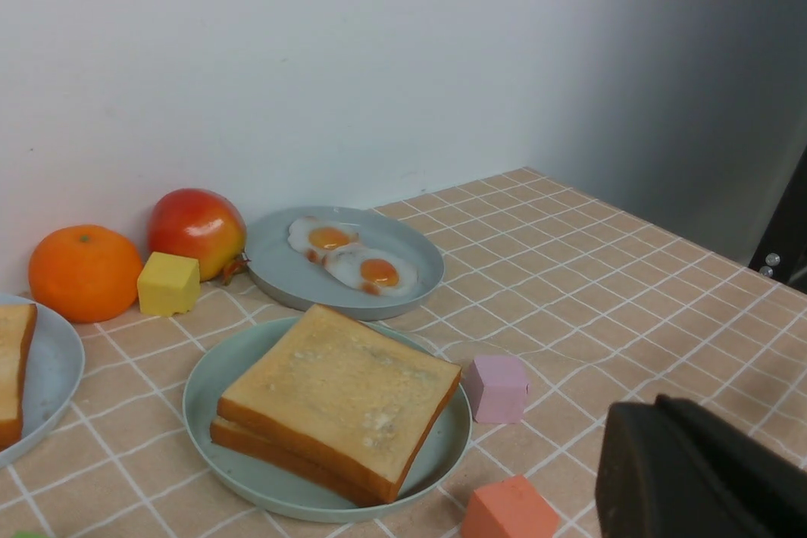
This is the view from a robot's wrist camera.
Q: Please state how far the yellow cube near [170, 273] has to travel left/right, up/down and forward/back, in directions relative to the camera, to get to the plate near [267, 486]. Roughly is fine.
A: Right 9 cm / down 12 cm / back 12 cm
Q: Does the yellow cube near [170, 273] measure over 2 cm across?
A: Yes
